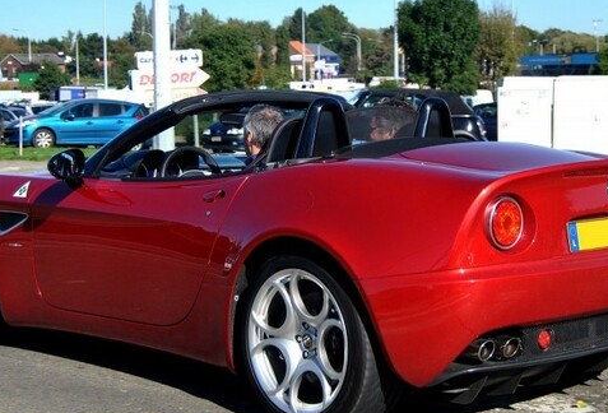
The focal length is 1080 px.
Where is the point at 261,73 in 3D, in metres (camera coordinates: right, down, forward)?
(-1.41, -4.47, 36.33)

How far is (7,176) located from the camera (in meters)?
6.25

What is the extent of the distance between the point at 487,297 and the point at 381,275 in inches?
16.3

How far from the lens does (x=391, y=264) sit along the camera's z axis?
416 centimetres

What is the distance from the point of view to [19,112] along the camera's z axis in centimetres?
4416

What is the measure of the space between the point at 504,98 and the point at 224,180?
1941 centimetres

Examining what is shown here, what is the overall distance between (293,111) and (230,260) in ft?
4.58

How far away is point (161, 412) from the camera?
16.3ft

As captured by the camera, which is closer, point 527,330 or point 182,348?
point 527,330

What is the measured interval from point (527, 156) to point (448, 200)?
73cm

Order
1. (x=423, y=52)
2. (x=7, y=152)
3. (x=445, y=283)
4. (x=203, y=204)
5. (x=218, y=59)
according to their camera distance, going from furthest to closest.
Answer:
(x=423, y=52) > (x=218, y=59) > (x=7, y=152) > (x=203, y=204) > (x=445, y=283)

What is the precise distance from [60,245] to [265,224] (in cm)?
150

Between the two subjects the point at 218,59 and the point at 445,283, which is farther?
the point at 218,59

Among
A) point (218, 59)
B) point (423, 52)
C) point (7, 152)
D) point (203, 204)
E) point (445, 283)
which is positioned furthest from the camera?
point (423, 52)

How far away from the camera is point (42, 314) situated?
581 centimetres

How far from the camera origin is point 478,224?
13.4 feet

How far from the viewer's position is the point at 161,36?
13.7 metres

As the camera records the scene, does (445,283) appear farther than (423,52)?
No

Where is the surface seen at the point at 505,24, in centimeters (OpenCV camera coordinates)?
(1100, -992, 5917)

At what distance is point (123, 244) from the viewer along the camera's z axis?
5.27 metres

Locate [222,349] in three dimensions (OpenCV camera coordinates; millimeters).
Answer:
(-366, 643, 4853)

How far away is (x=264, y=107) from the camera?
5740 millimetres

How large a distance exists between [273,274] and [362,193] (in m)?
0.56
